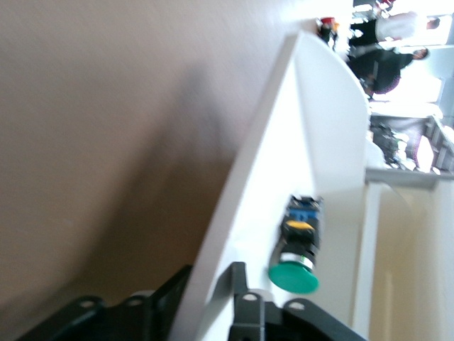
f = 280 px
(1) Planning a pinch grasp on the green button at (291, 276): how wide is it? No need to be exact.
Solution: 4 cm
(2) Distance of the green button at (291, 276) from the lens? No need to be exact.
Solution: 21 cm
